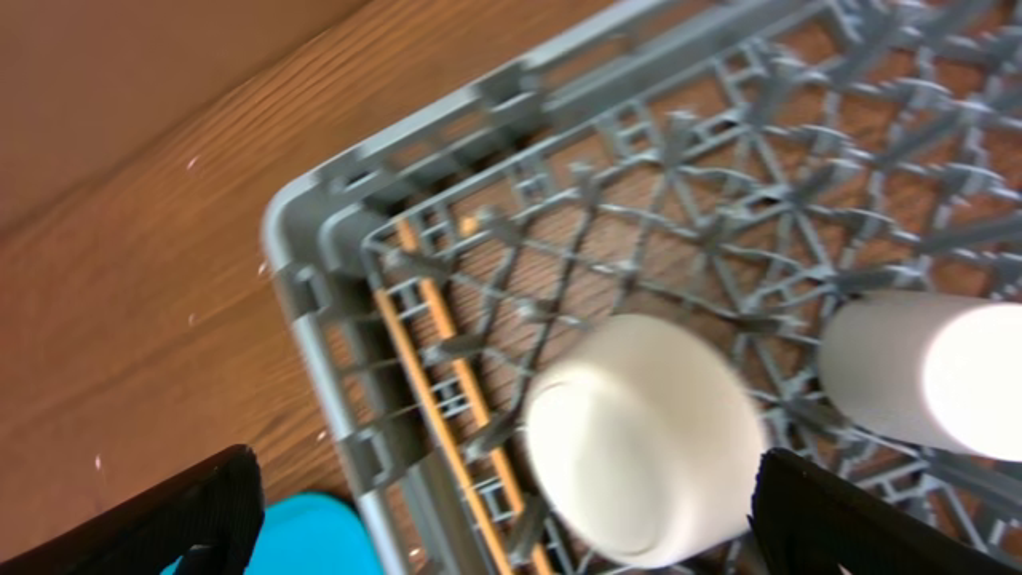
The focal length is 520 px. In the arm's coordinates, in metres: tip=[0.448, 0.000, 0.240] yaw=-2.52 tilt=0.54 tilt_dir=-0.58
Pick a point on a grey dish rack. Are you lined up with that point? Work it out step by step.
Grey dish rack: at (700, 173)
Where the gripper would land: (573, 385)
Gap right in the image ≈ 0.068 m
Gap up in the image ≈ 0.117 m
Image right, in the arm's axes = (cos(yaw), sin(yaw)) = (cos(-2.52), sin(-2.52)) = (-0.813, -0.582)
Image up, in the arm's axes = (-sin(yaw), cos(yaw)) = (0.582, -0.813)
Move = gap right × image right + gap up × image up = 0.068 × (-0.813, -0.582) + 0.117 × (0.582, -0.813) = (0.013, -0.135) m
Target = tip + move = (0.448, 0.000) + (0.013, -0.135) = (0.461, -0.135) m
Length of the move = √(0.013² + (-0.135)²) = 0.136 m
Lined up (within 0.02 m)? 0.136 ≥ 0.02, so no
